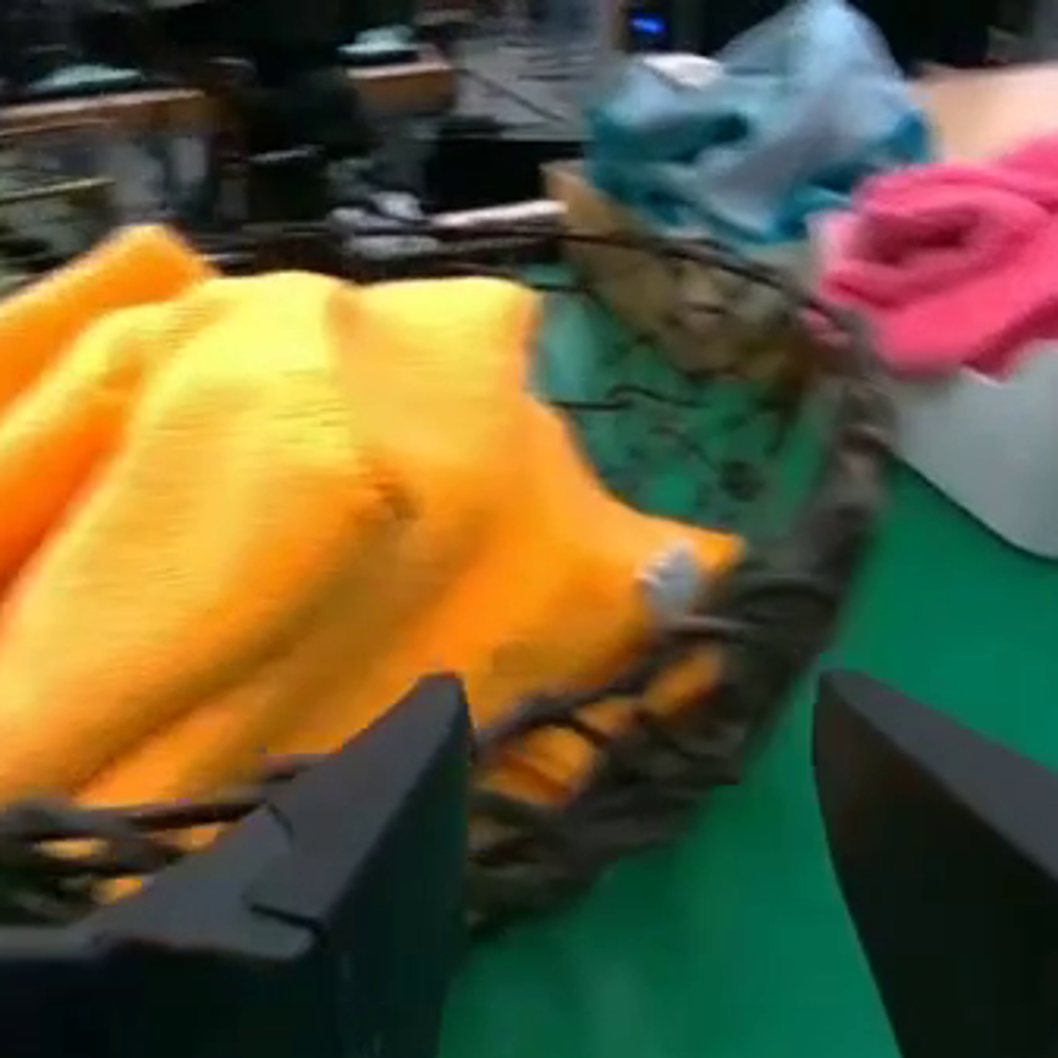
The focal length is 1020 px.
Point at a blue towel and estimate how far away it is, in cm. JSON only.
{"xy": [736, 155], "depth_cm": 54.1}
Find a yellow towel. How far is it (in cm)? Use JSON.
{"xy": [108, 522], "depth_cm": 21.1}
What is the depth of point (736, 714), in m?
0.199
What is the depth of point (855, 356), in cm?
25.4
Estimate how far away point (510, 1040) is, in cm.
22.8
